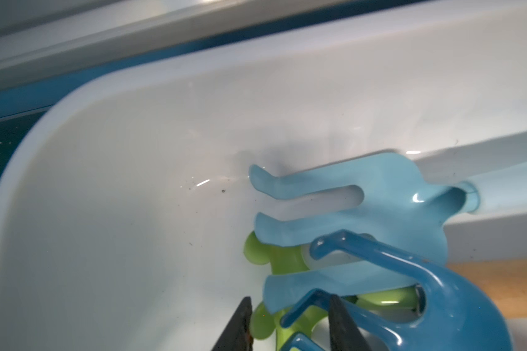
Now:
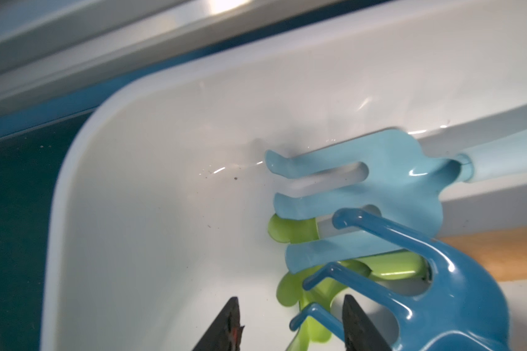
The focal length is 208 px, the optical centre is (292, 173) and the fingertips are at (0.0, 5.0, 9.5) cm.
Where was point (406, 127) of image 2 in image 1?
[404, 149]
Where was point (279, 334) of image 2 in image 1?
out of view
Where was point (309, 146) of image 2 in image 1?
[301, 165]
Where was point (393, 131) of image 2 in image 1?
[390, 155]
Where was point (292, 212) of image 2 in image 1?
[276, 236]
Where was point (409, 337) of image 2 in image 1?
out of view
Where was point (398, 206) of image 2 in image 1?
[396, 236]
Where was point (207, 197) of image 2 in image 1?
[188, 214]
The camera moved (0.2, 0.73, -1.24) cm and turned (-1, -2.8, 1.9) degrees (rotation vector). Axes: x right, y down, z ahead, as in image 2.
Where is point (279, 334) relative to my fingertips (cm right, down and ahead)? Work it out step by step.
Same point in image 1: out of view, so can't triangulate
Estimated depth ≈ 12.5 cm
Right of the camera ≈ -0.8 cm
Down from the camera ≈ 9.1 cm
From the fingertips = (right, down, depth) - fingertips = (-0.8, 9.1, 12.5) - (0.0, 5.0, 9.5) = (-0.8, 4.1, 3.0) cm
Between the fingers? no
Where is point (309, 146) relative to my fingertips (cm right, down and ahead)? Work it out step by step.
Same point in image 1: (301, 165)
Lens distortion: small, but non-square pixels can throw off triangulation
Estimated depth ≈ 12.0 cm
Right of the camera = (x - centre x) * depth / focal length = (309 - 292) * 12.0 / 208 = 1.0 cm
Down from the camera = (y - centre y) * depth / focal length = (146 - 173) * 12.0 / 208 = -1.6 cm
From the fingertips = (right, down, depth) - fingertips = (1.0, -1.6, 12.0) - (0.0, 5.0, 9.5) = (1.0, -6.6, 2.5) cm
Between the fingers? no
